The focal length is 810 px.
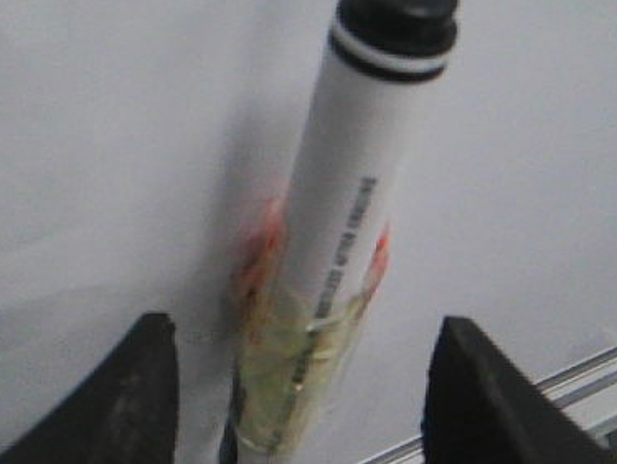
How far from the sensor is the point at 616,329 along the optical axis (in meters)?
0.266

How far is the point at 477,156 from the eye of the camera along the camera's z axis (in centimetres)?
15.6

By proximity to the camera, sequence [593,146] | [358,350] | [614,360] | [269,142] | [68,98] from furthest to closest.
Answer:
[614,360], [358,350], [593,146], [269,142], [68,98]

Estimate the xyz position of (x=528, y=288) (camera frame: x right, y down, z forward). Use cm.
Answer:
(5.6, 1.4, 21.1)

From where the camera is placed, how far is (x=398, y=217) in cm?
15.9

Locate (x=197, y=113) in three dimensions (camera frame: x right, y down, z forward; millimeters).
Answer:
(-16, -17, 115)

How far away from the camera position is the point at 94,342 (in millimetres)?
144

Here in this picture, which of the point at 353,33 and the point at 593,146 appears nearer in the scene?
the point at 353,33

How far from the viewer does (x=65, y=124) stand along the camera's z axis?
10.6 cm

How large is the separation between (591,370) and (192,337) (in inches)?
6.76

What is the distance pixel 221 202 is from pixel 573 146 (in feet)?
0.260

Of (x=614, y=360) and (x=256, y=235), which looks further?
(x=614, y=360)

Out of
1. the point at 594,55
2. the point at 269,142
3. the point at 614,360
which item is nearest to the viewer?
the point at 269,142

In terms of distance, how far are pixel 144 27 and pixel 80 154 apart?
0.021 m

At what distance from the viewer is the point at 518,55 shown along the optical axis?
5.45 inches

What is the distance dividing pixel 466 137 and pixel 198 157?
0.054 m

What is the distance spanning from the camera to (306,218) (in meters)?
0.122

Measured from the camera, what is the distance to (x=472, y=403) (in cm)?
9.4

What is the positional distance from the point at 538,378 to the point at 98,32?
20.7cm

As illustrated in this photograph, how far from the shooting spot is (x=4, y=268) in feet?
0.394

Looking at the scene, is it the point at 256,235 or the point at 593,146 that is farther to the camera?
the point at 593,146

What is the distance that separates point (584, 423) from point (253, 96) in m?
0.255

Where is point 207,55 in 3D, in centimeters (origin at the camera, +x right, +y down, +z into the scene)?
(-1.4, -2.4, 10.8)
